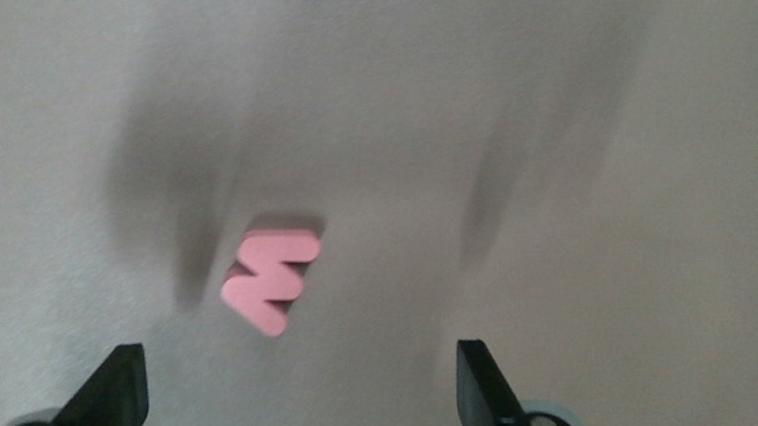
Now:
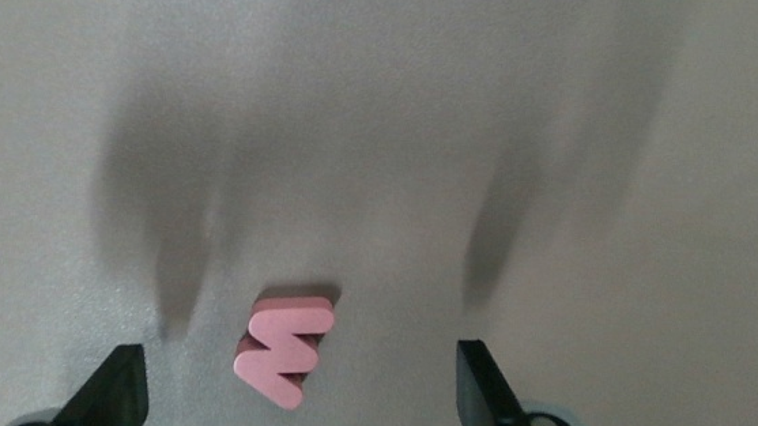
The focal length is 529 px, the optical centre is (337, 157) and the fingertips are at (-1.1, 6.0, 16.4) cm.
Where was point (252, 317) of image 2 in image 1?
[242, 243]
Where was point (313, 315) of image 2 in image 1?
[300, 243]
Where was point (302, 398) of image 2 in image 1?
[286, 325]
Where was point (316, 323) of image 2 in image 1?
[302, 251]
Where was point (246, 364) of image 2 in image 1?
[234, 289]
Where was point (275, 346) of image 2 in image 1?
[262, 272]
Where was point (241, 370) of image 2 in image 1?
[229, 296]
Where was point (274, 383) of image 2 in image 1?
[260, 309]
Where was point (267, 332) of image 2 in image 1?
[255, 259]
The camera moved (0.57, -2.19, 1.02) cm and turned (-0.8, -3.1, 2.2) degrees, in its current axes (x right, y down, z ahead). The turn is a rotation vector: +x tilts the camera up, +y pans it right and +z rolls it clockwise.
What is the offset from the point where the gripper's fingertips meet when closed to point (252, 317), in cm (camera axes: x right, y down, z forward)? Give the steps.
Same point in image 1: (242, 243)
Lens distortion: small
Corrected for the turn = (242, 243) rotated by (0.8, 3.1, -2.2) degrees = (275, 238)
Parallax in y = 238 - 317 = -79 px
Pixels from centre = 238 - 157 = 81 px
Depth = (focal length × move down - pixels from centre × move ahead) / parallax = (529 × (-2.19) - 81 × 1.02) / (-79) = (-1158.51 - 82.62) / (-79) = -1241.13 / (-79) = 15.7 cm
Right of the camera = (x - centre x) × depth / focal length = (252 - 337) × 15.7 / 529 = -2.5 cm
Down from the camera = (y - centre y) × depth / focal length = (317 - 157) × 15.7 / 529 = 4.7 cm
From the fingertips = (right, down, depth) - fingertips = (-2.5, 4.7, 15.7) - (-1.1, 6.0, 16.4) = (-1.4, -1.3, -0.7) cm
Between the fingers? maybe
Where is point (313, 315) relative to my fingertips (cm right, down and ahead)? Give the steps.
Same point in image 1: (300, 243)
Lens distortion: small
Corrected for the turn = (300, 243) rotated by (0.8, 3.1, -2.2) degrees = (332, 236)
Parallax in y = 236 - 315 = -79 px
Pixels from centre = 236 - 157 = 79 px
Depth = (focal length × move down - pixels from centre × move ahead) / parallax = (529 × (-2.19) - 79 × 1.02) / (-79) = (-1158.51 - 80.58) / (-79) = -1239.09 / (-79) = 15.7 cm
Right of the camera = (x - centre x) × depth / focal length = (313 - 337) × 15.7 / 529 = -0.7 cm
Down from the camera = (y - centre y) × depth / focal length = (315 - 157) × 15.7 / 529 = 4.7 cm
From the fingertips = (right, down, depth) - fingertips = (-0.7, 4.7, 15.7) - (-1.1, 6.0, 16.4) = (0.4, -1.3, -0.7) cm
Between the fingers? maybe
